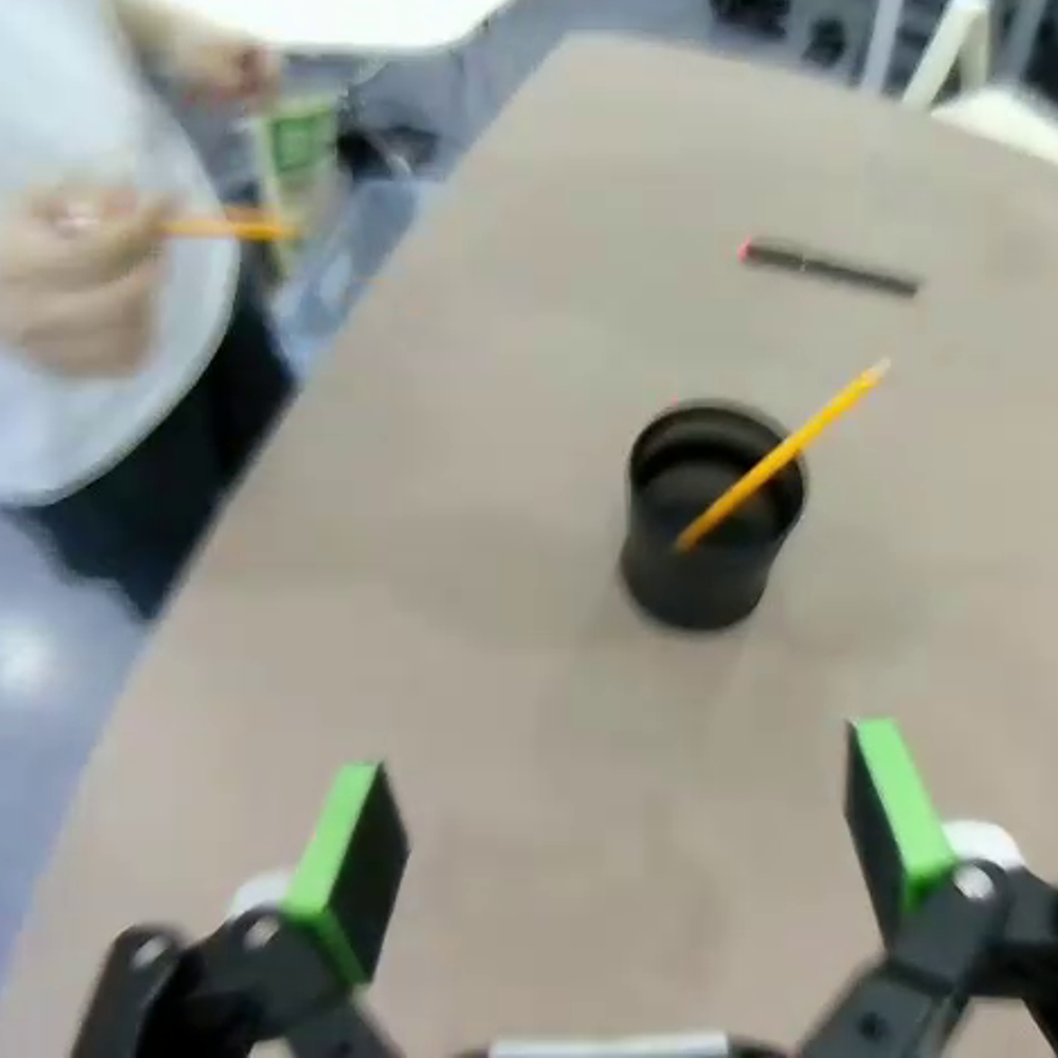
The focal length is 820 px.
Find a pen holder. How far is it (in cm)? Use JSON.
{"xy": [688, 457], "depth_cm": 41.0}
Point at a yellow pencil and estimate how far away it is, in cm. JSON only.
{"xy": [713, 514], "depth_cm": 37.5}
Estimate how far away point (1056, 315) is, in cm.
55.7
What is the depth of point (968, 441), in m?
0.50
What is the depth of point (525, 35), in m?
2.41
